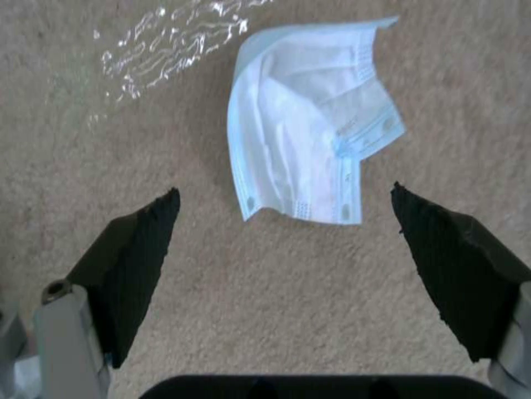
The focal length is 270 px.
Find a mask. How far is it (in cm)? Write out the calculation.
Location: (310, 138)
Edge pixels: (226, 131), (401, 118)
Size in the image = sqrt((401 - 226)^2 + (131 - 118)^2) = 175 px
Actual size: about 10.8 cm
Distance = focal length * actual size / size in the image = 270 * 10.8 / 175 = 16.7 cm
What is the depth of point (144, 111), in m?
0.186
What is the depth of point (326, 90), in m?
0.160
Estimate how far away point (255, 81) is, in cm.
15.4
